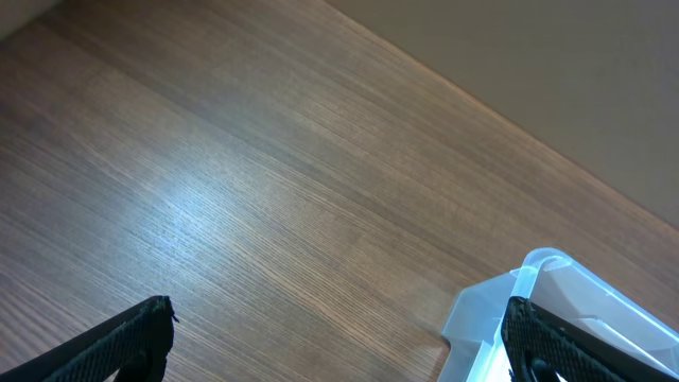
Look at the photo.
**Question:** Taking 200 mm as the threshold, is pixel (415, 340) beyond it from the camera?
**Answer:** yep

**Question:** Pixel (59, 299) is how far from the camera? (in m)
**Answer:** 0.317 m

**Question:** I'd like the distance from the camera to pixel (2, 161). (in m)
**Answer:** 0.349 m

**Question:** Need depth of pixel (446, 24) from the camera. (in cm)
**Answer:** 44.2 cm

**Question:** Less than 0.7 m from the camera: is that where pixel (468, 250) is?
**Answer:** yep

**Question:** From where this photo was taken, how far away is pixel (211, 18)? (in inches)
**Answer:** 18.3 in

